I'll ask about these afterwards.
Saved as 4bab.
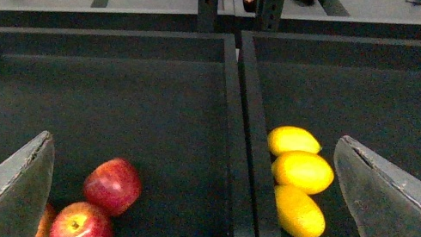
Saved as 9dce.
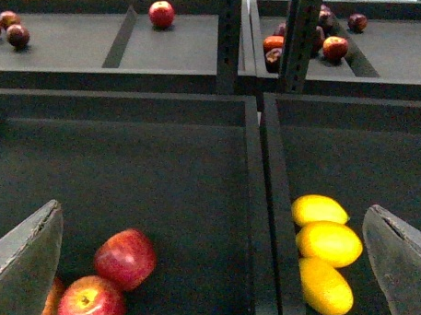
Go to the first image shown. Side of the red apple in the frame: left.
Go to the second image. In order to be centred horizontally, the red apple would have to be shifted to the right.
